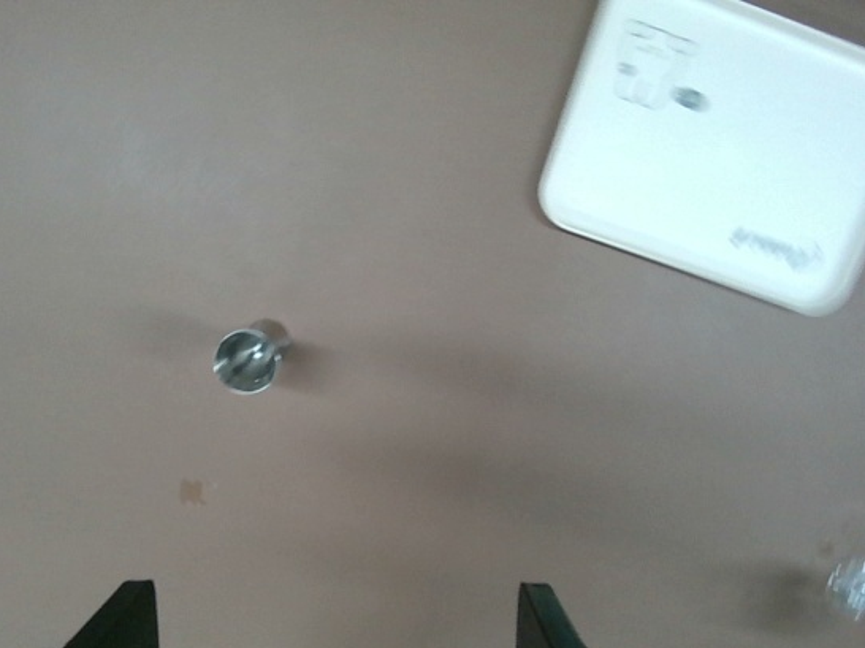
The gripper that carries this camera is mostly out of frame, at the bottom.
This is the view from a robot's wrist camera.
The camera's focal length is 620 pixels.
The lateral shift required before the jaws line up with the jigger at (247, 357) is 0.085 meters left.
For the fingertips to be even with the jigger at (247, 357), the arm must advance 0.300 meters.
